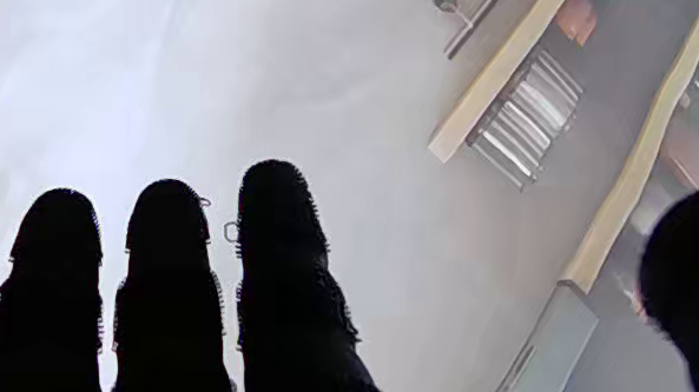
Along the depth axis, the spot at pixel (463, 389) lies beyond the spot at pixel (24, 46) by 19 cm.
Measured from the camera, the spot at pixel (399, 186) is 71 cm away.
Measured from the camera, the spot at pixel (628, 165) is 86 cm away.
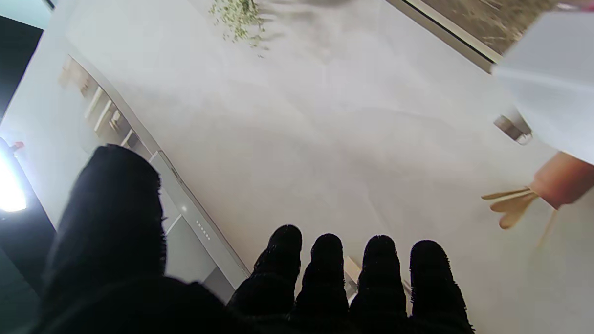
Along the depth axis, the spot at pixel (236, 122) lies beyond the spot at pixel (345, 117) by 11 cm.
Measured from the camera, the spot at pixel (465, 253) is 45 cm away.
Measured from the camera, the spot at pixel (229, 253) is 64 cm away.
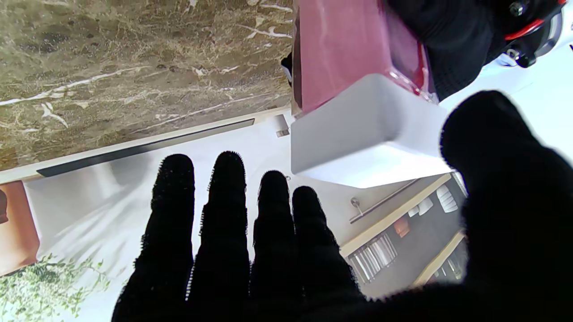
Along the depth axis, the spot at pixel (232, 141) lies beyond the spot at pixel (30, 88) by 41 cm.
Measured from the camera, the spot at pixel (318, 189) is 71 cm away.
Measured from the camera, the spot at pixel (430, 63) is 14 cm away.
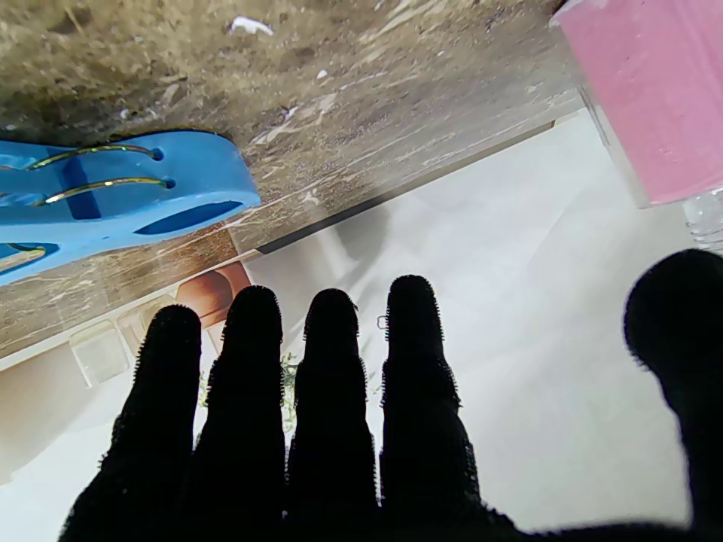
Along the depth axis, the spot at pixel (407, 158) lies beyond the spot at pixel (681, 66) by 21 cm.
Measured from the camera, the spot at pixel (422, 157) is 41 cm away.
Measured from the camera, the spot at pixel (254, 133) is 18 cm away.
